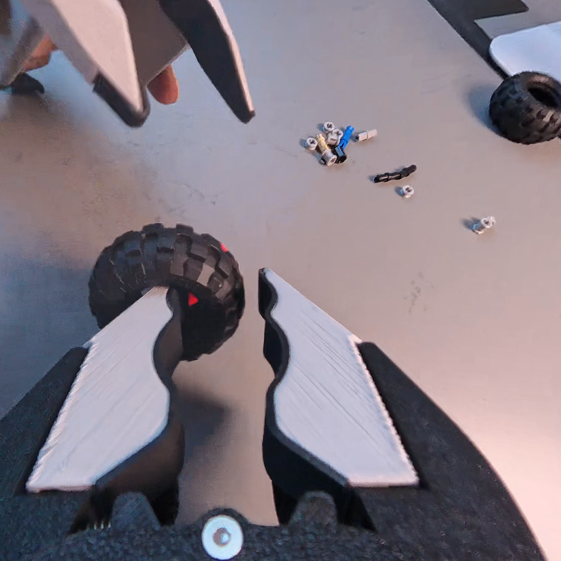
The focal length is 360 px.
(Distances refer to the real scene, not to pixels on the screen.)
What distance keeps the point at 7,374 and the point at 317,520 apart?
0.146 metres

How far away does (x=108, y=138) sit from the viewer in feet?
0.676

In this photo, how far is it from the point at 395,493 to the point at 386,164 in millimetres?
234

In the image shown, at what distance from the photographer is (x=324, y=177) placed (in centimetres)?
24.0

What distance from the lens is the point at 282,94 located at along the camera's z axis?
266 mm

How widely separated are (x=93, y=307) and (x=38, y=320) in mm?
60

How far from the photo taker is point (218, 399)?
158 millimetres

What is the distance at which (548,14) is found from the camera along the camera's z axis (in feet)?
1.403

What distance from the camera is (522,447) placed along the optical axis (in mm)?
193

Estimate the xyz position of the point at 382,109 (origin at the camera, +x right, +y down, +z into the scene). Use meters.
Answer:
(0.070, -0.122, 0.287)

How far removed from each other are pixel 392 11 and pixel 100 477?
41.9 cm

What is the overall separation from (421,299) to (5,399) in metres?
0.215

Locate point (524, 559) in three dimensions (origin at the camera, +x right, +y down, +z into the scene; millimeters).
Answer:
(35, 42, 56)

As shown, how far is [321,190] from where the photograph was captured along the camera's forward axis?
23.4 cm

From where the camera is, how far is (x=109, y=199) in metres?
0.188

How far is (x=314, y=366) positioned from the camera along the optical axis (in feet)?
0.291

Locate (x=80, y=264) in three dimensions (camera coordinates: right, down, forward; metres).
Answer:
(-0.101, -0.007, 0.166)
